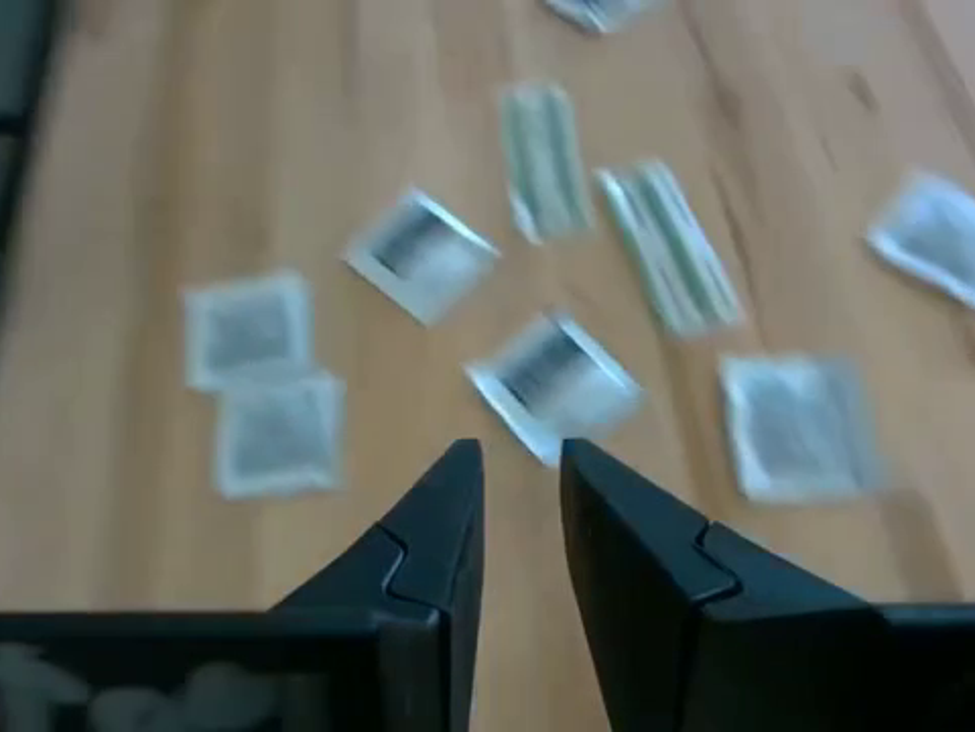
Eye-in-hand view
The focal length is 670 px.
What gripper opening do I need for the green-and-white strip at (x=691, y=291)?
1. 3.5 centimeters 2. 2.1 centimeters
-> 1. 3.5 centimeters
